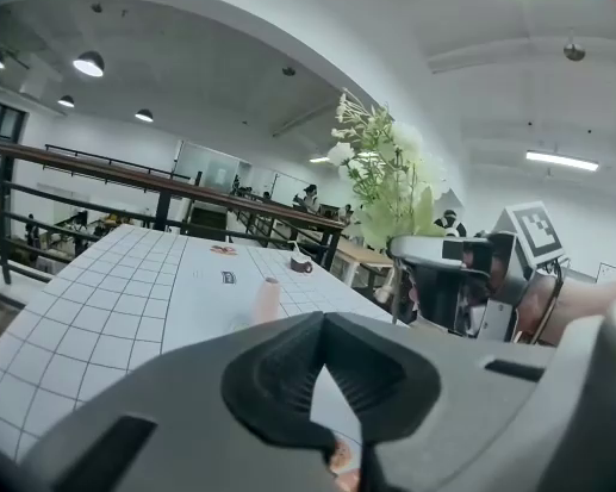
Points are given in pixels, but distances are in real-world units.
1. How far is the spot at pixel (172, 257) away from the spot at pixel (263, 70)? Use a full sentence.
A string stretched from the spot at pixel (172, 257) to the spot at pixel (263, 70) would measure 3.63 m.
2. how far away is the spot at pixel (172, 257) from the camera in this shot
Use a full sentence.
The spot at pixel (172, 257) is at a depth of 0.57 m.
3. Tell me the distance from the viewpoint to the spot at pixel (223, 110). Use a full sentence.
Relative to the camera, the spot at pixel (223, 110) sits at a depth of 3.87 m.
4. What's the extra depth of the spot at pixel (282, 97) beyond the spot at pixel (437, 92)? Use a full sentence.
From the viewpoint, the spot at pixel (282, 97) is farther than the spot at pixel (437, 92) by approximately 1.47 m.
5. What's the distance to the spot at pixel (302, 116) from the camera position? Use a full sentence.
The range from the camera to the spot at pixel (302, 116) is 3.72 m.
